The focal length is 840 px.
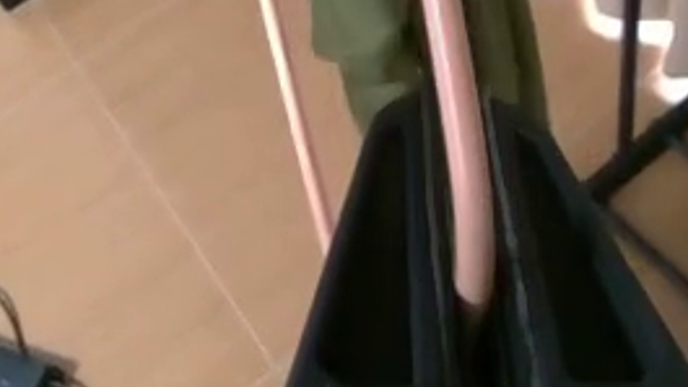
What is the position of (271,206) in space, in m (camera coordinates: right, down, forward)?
(-0.118, 0.021, 1.411)

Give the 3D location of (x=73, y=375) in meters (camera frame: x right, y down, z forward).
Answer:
(-0.425, 0.288, 1.367)

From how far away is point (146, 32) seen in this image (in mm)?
1704

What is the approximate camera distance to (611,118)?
1.260m

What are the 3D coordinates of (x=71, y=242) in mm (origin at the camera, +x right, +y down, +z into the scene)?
(-475, 86, 1503)

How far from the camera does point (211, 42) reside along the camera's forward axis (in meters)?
1.635

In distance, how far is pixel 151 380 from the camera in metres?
1.318

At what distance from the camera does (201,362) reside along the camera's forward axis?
1.309m

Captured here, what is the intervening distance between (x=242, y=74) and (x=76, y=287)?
477mm

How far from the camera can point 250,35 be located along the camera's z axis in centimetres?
161.0

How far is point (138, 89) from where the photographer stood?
163.3cm

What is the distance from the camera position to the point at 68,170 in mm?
1589

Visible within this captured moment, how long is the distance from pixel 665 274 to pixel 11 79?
132.8 centimetres

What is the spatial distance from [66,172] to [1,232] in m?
0.155

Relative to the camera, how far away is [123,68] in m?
1.675
